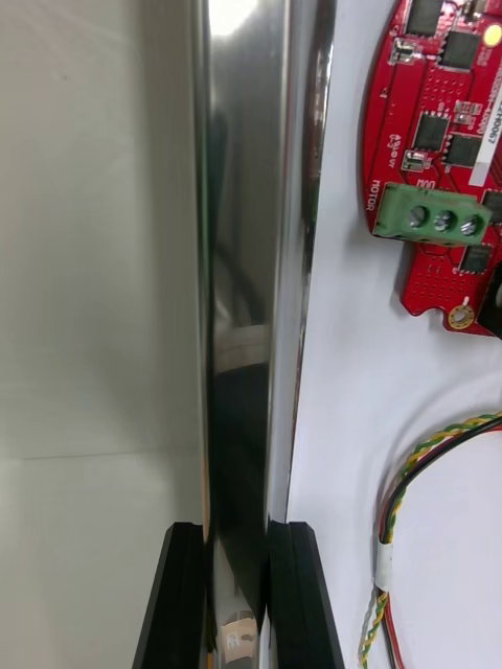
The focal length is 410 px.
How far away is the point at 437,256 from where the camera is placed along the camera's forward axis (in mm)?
117

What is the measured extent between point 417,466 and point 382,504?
0.02 metres

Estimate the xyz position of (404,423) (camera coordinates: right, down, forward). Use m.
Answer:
(0.056, 0.031, 0.143)

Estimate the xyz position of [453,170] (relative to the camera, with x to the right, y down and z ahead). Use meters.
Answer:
(0.056, -0.043, 0.108)

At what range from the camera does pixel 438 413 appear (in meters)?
0.14

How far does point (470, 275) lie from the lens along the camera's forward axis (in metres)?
0.12

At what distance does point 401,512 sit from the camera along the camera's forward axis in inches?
6.20

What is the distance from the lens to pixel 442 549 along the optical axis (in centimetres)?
17.0

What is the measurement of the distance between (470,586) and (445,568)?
0.02 m

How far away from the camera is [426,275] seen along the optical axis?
0.12 meters

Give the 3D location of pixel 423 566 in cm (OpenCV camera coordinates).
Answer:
(7.6, 9.8, 17.2)

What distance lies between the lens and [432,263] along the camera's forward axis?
0.12m

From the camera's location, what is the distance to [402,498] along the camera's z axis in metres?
0.15

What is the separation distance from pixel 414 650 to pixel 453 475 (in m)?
0.11

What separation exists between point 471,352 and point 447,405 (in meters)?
0.02

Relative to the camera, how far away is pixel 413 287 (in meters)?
0.12
